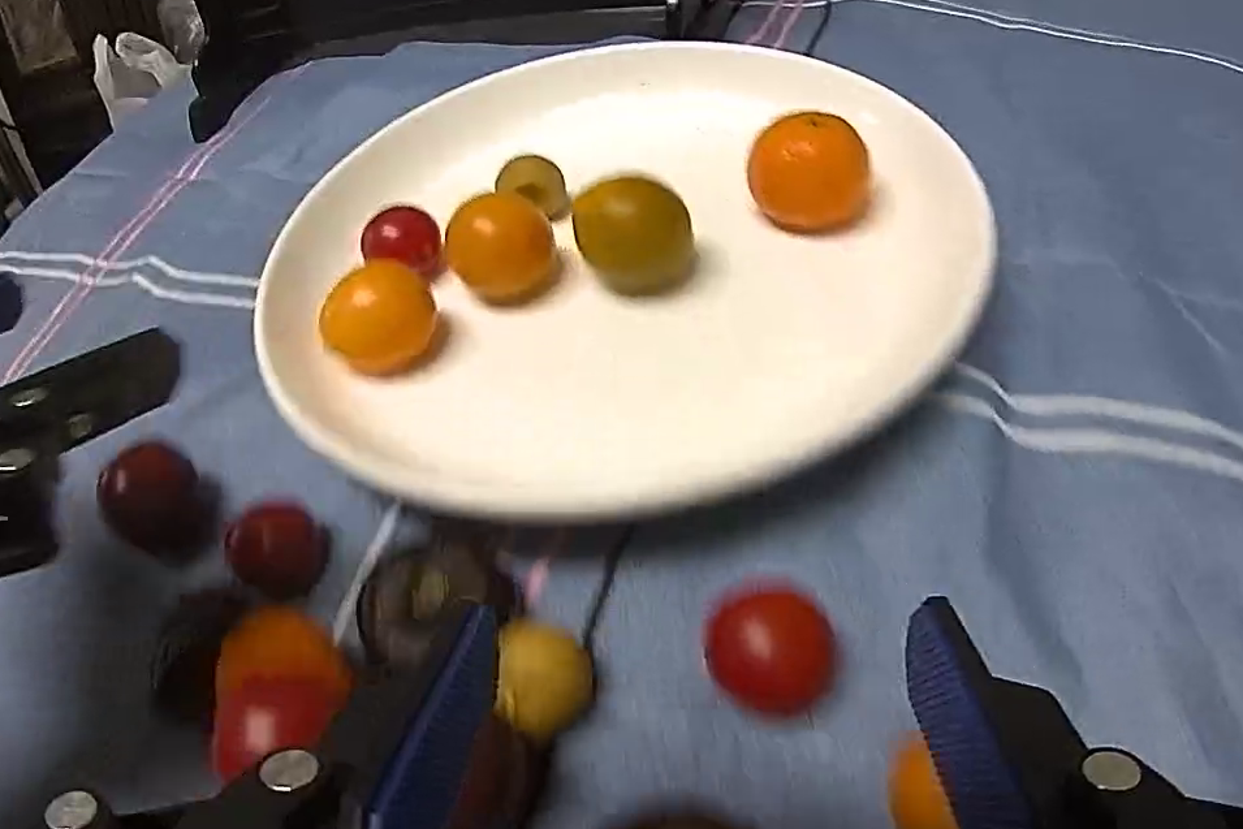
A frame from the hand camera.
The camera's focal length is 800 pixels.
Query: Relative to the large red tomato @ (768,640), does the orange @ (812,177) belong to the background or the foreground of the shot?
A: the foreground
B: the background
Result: B
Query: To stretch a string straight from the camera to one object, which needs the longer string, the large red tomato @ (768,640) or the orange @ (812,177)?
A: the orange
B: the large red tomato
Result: A
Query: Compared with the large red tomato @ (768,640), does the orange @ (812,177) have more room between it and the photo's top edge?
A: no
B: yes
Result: A
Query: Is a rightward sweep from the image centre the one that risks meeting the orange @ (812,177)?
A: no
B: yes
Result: B
